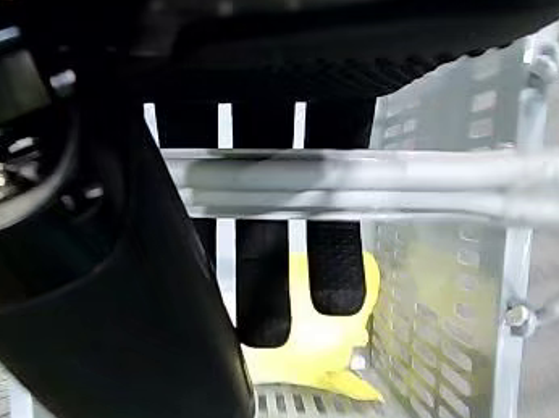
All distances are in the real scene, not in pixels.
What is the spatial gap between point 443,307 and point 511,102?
0.14m

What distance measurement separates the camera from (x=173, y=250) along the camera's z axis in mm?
70

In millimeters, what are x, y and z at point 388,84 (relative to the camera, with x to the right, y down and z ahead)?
(17, -20, 83)

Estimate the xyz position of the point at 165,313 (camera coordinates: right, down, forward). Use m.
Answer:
(-0.018, 0.016, 0.073)

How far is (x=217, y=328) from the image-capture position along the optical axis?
8.3cm

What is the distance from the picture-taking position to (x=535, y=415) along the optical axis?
59.4 cm

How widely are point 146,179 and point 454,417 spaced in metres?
0.34

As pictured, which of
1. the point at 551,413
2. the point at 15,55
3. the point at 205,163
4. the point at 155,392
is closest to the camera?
the point at 15,55

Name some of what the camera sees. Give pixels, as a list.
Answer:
- yellow vegetable (328, 323)

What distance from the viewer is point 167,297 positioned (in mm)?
71

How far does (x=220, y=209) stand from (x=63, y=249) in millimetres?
67

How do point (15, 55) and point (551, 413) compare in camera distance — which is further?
point (551, 413)

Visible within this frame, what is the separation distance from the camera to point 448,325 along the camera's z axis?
33.2 centimetres

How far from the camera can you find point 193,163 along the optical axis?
12.1 centimetres

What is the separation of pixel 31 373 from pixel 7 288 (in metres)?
0.02

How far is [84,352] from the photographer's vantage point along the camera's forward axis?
69 mm

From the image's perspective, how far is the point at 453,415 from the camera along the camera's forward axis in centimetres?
33.4

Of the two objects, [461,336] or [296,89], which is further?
[461,336]
